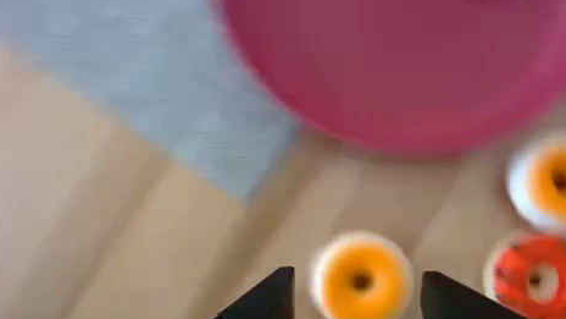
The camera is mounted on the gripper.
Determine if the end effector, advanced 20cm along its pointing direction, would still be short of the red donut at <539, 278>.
Nope
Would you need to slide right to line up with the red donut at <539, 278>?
Yep
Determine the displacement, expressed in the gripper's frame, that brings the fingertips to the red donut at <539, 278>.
11.5cm to the right; 5.8cm down; 11.1cm forward
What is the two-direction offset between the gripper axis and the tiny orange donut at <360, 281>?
0.9cm to the right; 6.0cm down
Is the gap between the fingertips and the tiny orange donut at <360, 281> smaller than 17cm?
Yep
